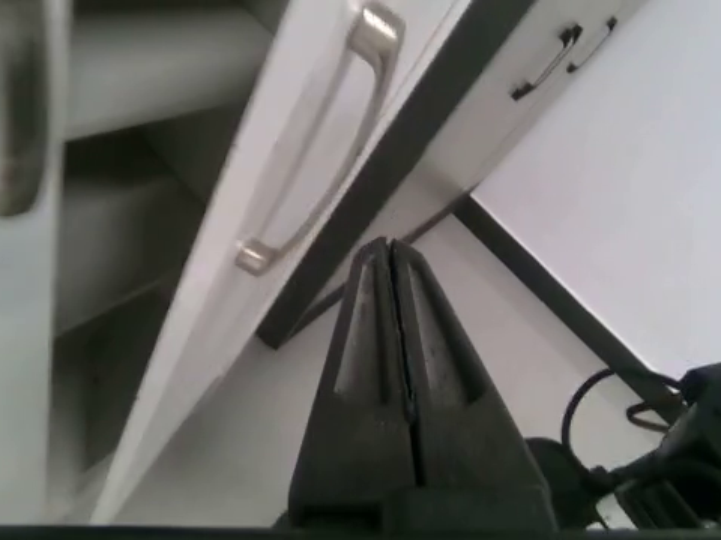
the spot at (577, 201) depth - 1.22 m
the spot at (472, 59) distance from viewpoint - 0.52 m
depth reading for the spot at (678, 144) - 1.06 m
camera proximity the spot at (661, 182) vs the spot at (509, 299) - the spot at (661, 182)
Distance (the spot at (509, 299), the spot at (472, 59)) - 0.90 m
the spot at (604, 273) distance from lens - 1.27 m
